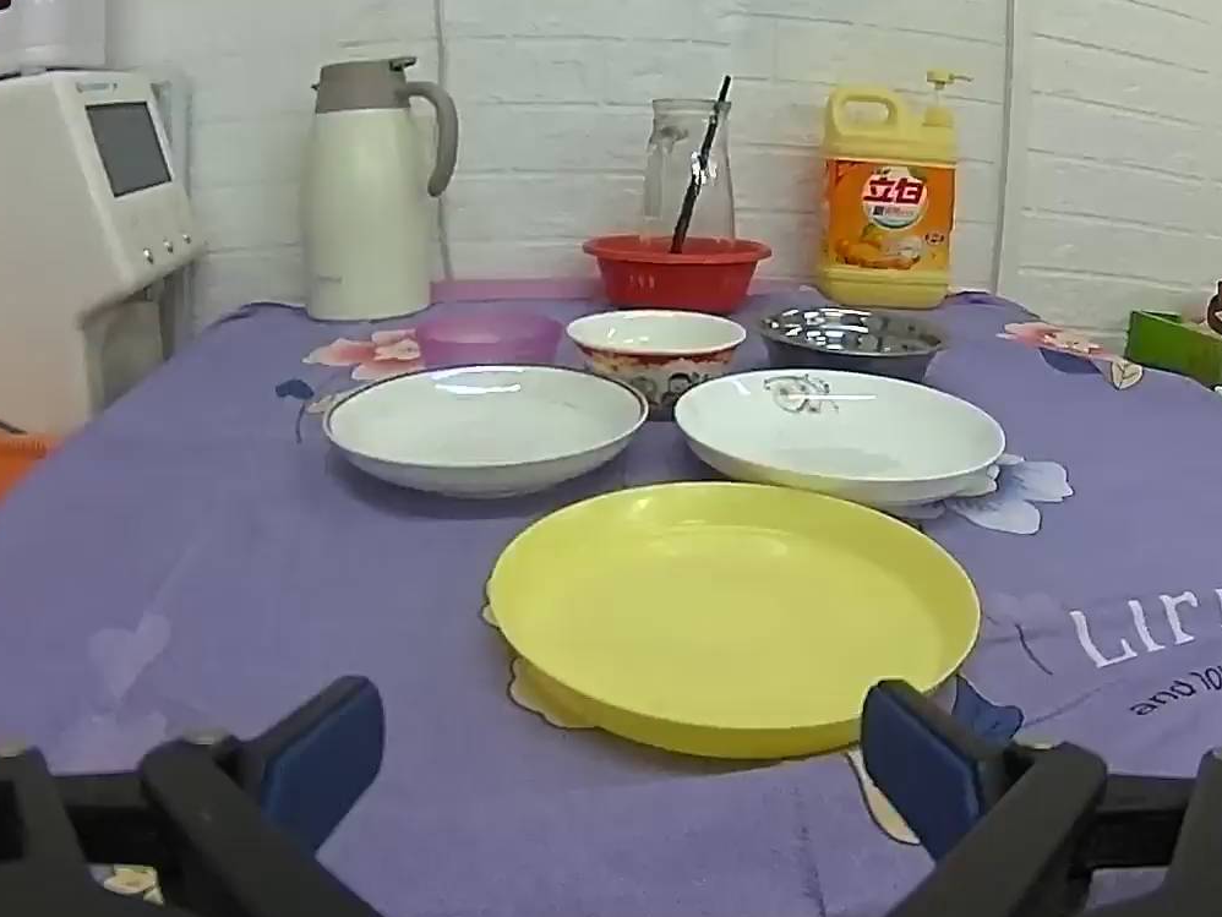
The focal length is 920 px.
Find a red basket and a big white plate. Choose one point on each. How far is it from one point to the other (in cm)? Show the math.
Red basket: pixel (712, 273), depth: about 82.4 cm
Big white plate: pixel (841, 434), depth: about 52.5 cm
Offset across the image: about 16.8 cm
Depth offset = 82.4 - 52.5 = 29.9 cm
Distance = sqrt(offset across the image^2 + depth offset^2) = sqrt(16.8^2 + 29.9^2) = 34.3 cm
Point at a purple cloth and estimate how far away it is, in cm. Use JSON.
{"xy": [1180, 583], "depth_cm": 36.1}
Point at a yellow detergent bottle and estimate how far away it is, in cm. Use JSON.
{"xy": [889, 163], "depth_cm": 87.8}
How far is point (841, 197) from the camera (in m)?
0.904
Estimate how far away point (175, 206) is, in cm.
83.7
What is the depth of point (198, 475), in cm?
46.2
